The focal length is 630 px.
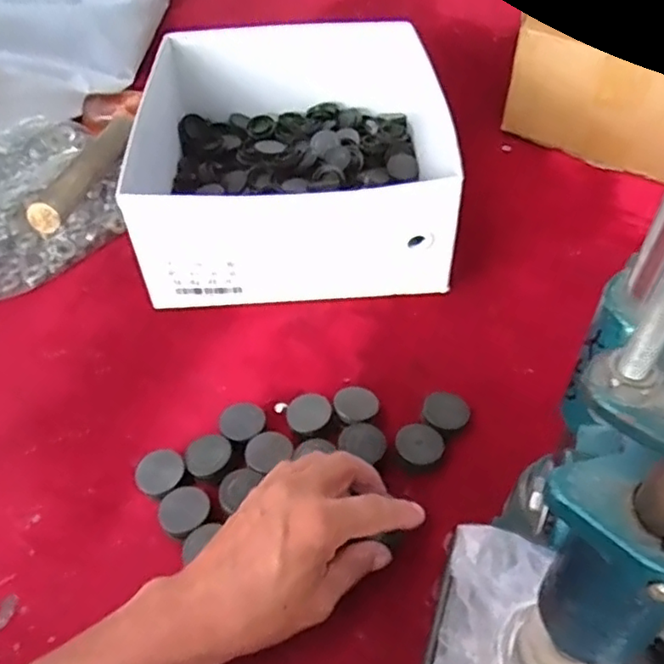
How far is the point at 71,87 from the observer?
75.2 cm

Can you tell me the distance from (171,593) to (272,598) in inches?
2.16

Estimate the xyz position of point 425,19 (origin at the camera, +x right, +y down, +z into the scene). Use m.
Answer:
(0.142, -0.471, 0.949)

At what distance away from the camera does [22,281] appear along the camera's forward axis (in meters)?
0.588

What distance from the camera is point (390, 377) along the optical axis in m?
0.505

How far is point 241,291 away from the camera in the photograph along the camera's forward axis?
0.552 m

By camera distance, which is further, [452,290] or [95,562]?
[452,290]

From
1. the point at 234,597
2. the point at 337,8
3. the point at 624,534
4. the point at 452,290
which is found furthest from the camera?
the point at 337,8

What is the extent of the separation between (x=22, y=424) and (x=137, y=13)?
2.045 ft

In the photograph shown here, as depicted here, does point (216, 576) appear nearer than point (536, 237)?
Yes

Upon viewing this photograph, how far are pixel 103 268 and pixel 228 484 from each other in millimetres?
276

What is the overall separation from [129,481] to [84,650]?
143mm

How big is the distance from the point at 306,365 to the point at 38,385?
0.710 feet

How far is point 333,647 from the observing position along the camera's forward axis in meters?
0.367

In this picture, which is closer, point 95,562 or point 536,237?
point 95,562

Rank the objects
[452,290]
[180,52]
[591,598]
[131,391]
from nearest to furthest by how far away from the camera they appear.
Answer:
[591,598] < [131,391] < [452,290] < [180,52]

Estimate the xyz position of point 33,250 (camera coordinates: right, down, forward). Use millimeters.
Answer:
(-291, -80, 613)

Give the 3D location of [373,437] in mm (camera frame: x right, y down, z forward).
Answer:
(29, 75, 443)

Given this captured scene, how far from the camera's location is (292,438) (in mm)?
452

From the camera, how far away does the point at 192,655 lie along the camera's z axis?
0.313m

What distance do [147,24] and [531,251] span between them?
2.098 feet

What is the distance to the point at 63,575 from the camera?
405 millimetres

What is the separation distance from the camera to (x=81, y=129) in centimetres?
72.7
